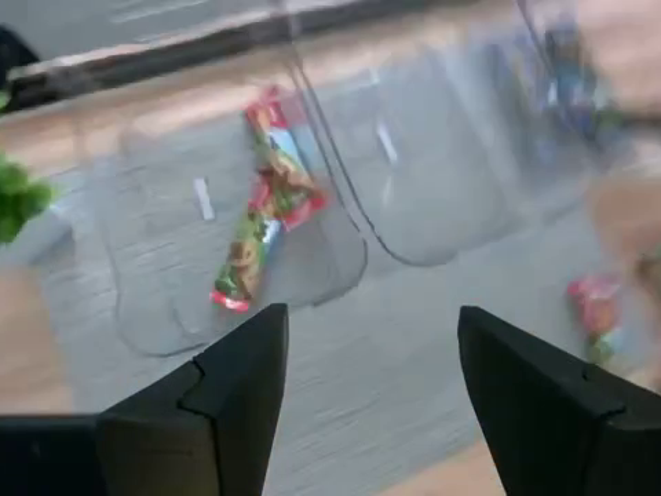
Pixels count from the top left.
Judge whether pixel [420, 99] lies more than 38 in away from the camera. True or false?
False
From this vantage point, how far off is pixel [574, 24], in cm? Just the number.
45
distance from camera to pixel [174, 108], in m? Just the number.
0.41
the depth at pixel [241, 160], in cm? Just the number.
41
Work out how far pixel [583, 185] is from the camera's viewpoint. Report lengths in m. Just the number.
0.42
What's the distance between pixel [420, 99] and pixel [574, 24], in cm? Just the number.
19
